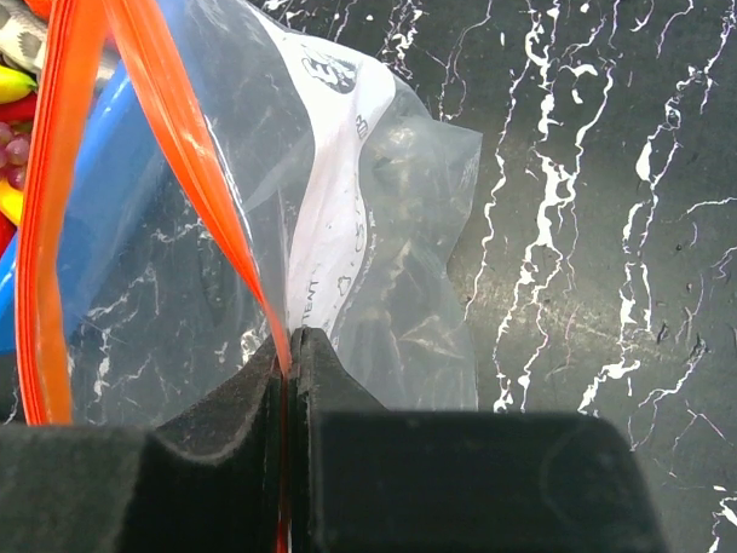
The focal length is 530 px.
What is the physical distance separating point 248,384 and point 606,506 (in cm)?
7.9

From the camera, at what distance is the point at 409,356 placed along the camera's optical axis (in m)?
0.357

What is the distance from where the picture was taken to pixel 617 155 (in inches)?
14.53

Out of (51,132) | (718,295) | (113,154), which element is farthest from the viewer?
(718,295)

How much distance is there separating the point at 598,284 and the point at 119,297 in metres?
0.336

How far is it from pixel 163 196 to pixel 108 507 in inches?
15.07

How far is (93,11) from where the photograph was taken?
0.110m

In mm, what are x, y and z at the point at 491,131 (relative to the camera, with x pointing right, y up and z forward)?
(87, 104, 383)

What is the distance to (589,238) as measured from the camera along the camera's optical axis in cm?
36.3

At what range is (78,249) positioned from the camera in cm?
35.5

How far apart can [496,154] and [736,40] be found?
0.558 feet

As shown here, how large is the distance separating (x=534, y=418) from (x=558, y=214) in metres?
0.358

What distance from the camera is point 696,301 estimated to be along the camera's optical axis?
0.349 metres

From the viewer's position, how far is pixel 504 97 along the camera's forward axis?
386mm

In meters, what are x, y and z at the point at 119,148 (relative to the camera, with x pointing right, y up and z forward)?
(-0.160, 0.082, 0.321)

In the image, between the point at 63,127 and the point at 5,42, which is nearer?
the point at 63,127

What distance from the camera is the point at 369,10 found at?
1.347 feet

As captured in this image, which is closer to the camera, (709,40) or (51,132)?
(51,132)

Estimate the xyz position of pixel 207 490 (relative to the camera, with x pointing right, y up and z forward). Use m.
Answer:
(-0.016, -0.021, 0.049)

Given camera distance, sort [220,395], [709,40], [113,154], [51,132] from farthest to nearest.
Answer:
1. [709,40]
2. [113,154]
3. [51,132]
4. [220,395]

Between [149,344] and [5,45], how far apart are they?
244 millimetres

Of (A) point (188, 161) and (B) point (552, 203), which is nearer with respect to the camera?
(A) point (188, 161)

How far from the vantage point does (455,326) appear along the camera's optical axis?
0.364 metres
